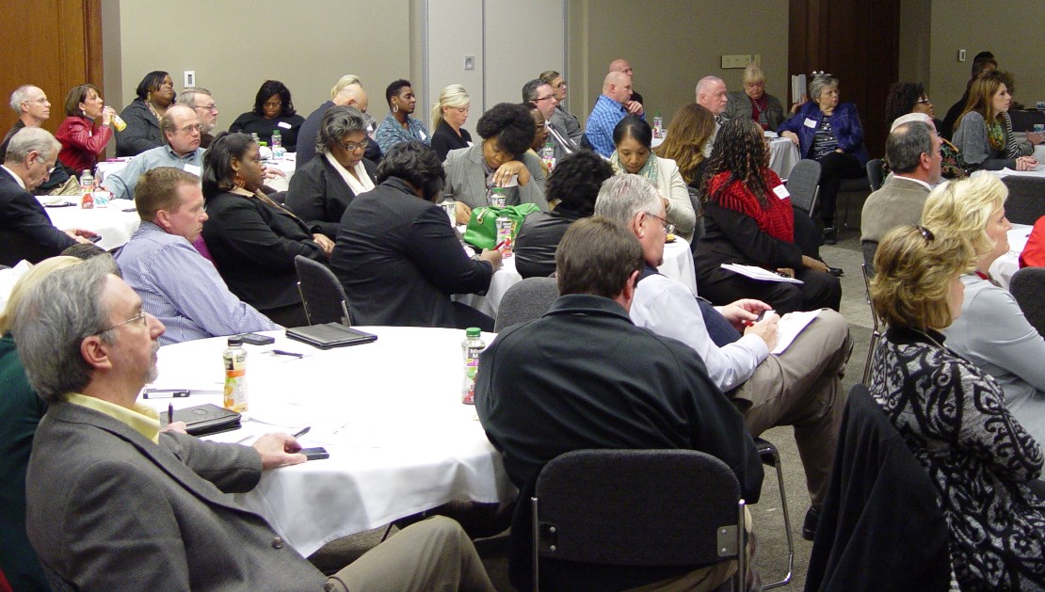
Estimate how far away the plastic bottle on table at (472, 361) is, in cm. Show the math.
Endpoints: (473, 327), (473, 404)
Physical size ≈ 19.8 cm
Size in pixels = 404 − 327 = 77 px
Focal length ≈ 1080 px
Distance from the camera = focal length × physical size / size in pixels = 1080 × 19.8 / 77 = 277.7 cm
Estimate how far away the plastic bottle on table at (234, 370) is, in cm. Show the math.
Endpoints: (234, 336), (235, 412)
Physical size ≈ 18.6 cm
Size in pixels = √((235 − 234)² + (412 − 336)²) = 76 px
Distance from the camera = focal length × physical size / size in pixels = 1080 × 18.6 / 76 = 264.3 cm
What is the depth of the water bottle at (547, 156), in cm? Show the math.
Endpoints: (545, 143), (551, 170)
Physical size ≈ 19.1 cm
Size in pixels = √((551 − 545)² + (170 − 143)²) = 28 px
Distance from the camera = focal length × physical size / size in pixels = 1080 × 19.1 / 28 = 736.7 cm
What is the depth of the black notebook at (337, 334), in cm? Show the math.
Endpoints: (285, 331), (377, 338)
Physical size ≈ 28.8 cm
Size in pixels = √((377 − 285)² + (338 − 331)²) = 92 px
Distance from the camera = focal length × physical size / size in pixels = 1080 × 28.8 / 92 = 338.1 cm
